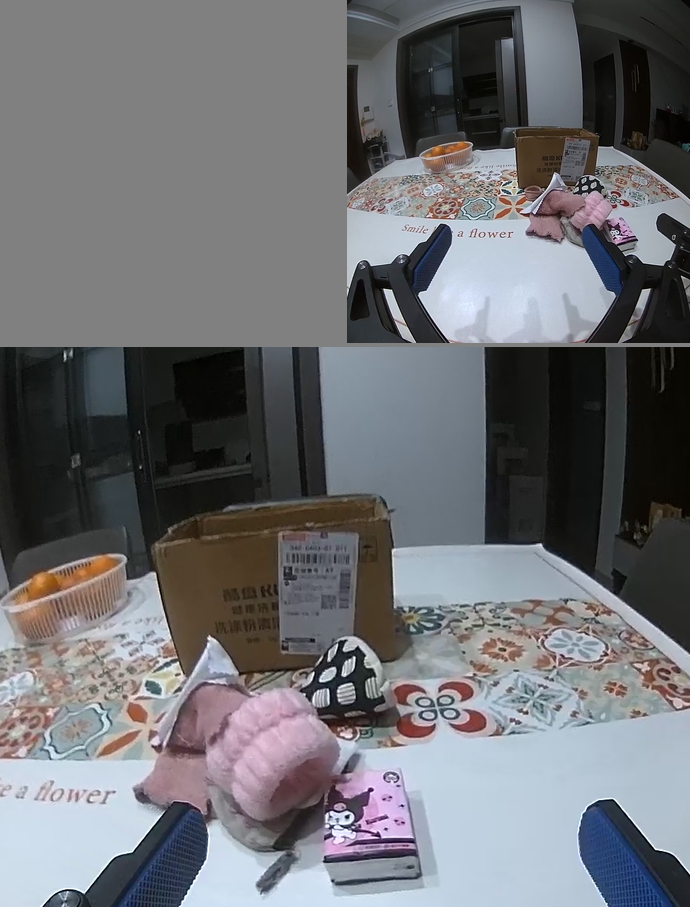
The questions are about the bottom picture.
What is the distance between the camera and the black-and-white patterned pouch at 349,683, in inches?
About 14.2 inches from the camera.
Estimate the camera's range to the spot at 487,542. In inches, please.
Close to 65.8 inches.
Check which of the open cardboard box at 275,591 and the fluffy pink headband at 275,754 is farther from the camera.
The open cardboard box is the more distant one.
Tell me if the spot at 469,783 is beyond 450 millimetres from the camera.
nope
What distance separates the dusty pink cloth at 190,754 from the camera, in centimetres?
33.9 centimetres from the camera.
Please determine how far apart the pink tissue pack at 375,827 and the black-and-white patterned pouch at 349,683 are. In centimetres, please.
Looks like 14.0 centimetres.
